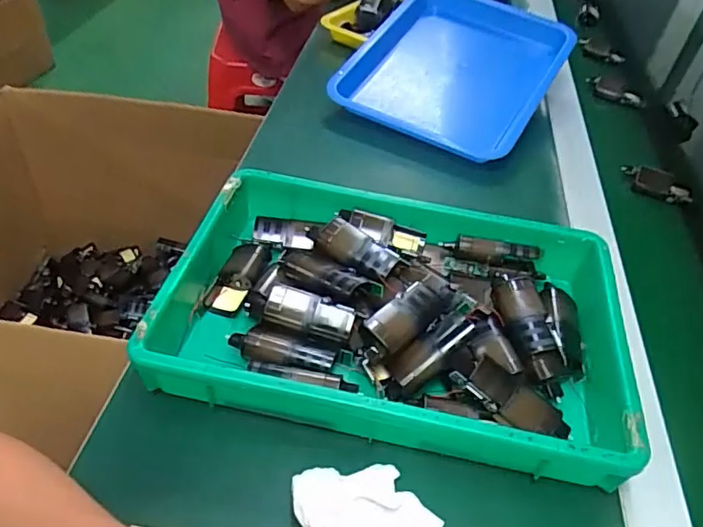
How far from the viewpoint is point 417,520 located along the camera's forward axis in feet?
1.26

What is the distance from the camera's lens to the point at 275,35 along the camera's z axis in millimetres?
1305

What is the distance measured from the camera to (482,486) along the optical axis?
413mm

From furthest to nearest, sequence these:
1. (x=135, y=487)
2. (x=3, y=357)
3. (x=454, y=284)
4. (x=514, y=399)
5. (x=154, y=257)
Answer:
(x=154, y=257) → (x=3, y=357) → (x=454, y=284) → (x=514, y=399) → (x=135, y=487)

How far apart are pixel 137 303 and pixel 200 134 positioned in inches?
12.76

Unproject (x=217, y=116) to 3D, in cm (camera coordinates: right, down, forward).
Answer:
(-23.3, -25.6, 97.9)

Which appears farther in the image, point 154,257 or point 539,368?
point 154,257

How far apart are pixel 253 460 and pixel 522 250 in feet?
1.00

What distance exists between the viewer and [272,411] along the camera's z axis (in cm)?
43.5

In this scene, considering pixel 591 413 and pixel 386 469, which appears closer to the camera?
pixel 386 469

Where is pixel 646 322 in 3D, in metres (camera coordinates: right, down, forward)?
(0.367, 0.073, 0.698)

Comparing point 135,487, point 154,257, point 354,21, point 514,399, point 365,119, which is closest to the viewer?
point 135,487

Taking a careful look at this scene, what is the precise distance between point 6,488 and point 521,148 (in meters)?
0.67

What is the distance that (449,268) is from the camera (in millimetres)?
552

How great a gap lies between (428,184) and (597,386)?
0.34 m

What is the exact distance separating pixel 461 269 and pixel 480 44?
0.49 m

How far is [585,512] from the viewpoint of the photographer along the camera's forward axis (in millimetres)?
403

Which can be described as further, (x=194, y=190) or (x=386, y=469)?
(x=194, y=190)

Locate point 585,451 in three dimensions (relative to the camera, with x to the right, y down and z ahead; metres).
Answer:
(0.156, 0.125, 0.373)

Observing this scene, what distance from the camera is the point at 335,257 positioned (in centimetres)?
52.5

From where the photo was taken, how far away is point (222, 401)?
17.04 inches

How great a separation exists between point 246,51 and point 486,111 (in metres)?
0.81

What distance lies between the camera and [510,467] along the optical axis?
415 mm
